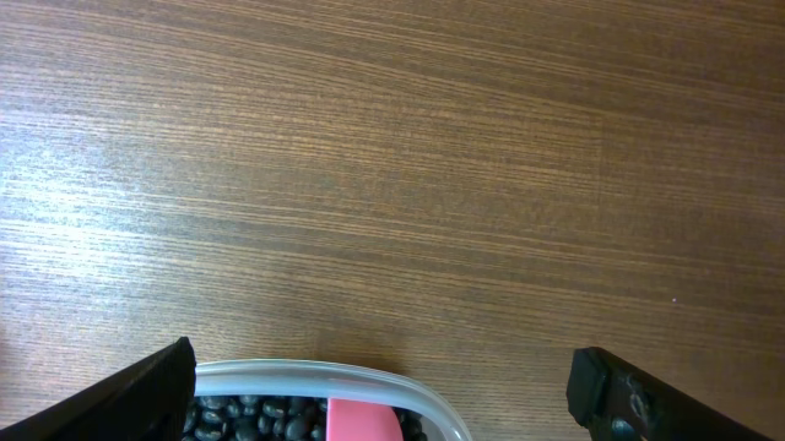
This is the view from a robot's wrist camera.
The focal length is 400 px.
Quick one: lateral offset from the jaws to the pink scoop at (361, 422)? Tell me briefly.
Something like 12 mm to the left.
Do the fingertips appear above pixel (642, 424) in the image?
Yes.
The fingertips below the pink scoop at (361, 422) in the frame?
No.
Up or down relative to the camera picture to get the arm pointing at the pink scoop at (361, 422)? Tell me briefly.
Down, as the camera sees it.
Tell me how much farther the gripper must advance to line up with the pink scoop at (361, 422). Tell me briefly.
Something like 48 mm.
